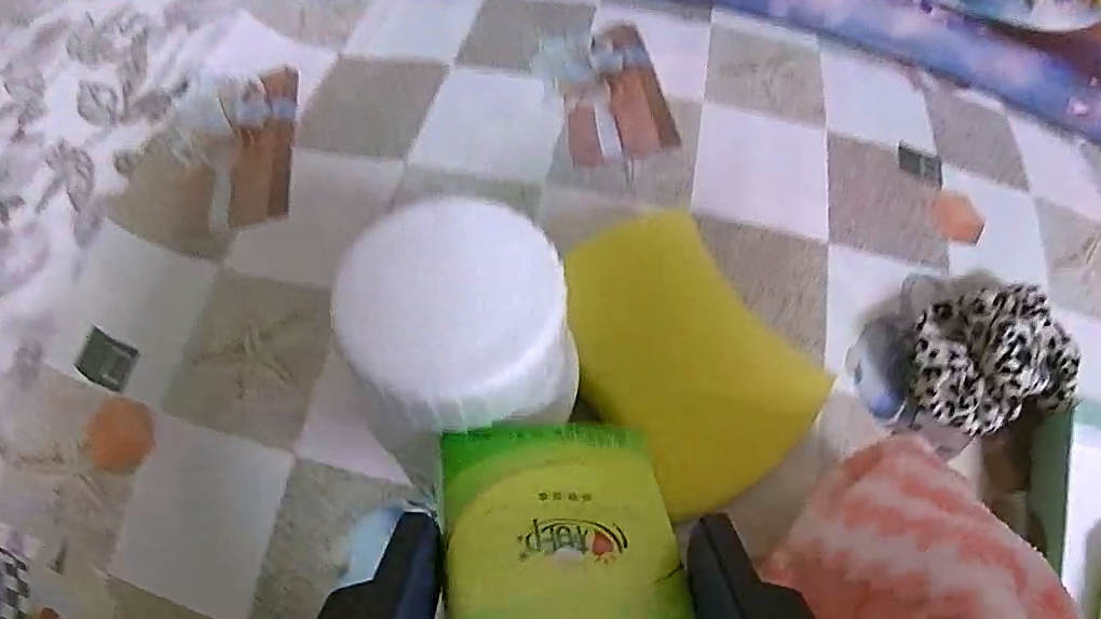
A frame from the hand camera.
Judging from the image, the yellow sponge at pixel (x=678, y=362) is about 10 centimetres long.
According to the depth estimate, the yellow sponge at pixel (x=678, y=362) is 21 centimetres from the camera.
